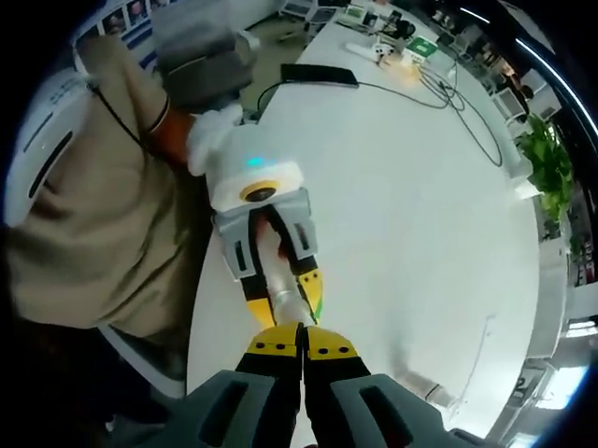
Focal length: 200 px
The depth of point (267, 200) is 16.8 centimetres.
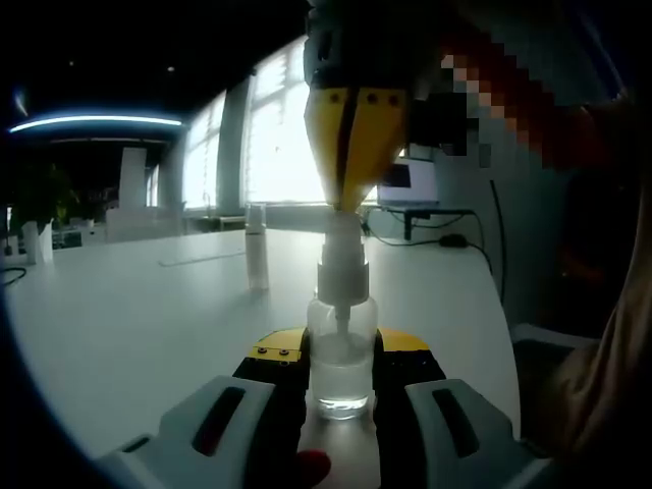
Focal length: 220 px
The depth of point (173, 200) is 356.4 centimetres.
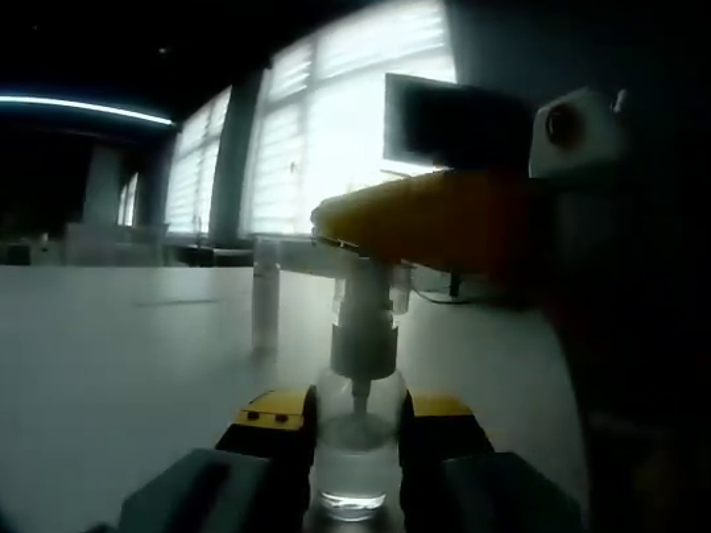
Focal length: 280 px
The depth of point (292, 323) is 40.9 centimetres.
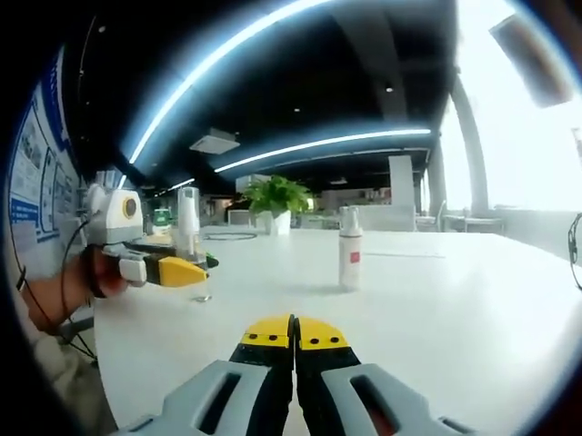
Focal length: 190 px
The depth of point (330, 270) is 38.6 centimetres.
